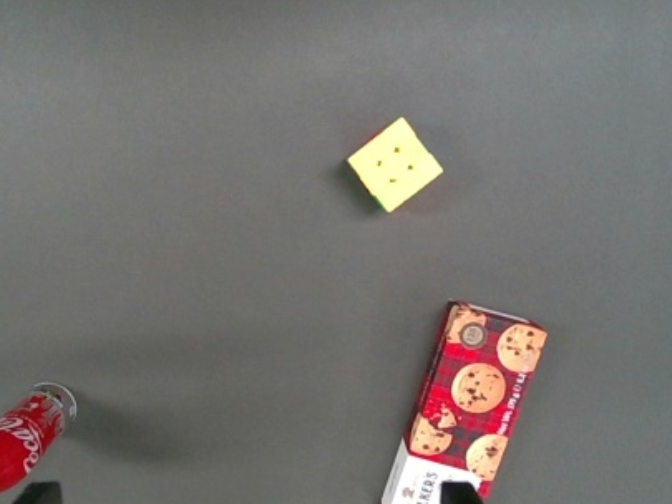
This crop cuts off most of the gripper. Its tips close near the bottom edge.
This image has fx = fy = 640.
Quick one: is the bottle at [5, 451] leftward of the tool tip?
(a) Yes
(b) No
(a)

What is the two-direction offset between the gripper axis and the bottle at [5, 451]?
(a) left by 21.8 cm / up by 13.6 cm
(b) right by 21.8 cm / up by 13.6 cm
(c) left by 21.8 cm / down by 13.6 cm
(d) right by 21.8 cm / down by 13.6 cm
(c)

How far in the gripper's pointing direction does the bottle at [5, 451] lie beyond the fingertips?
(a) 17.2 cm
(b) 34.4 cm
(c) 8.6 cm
(b)

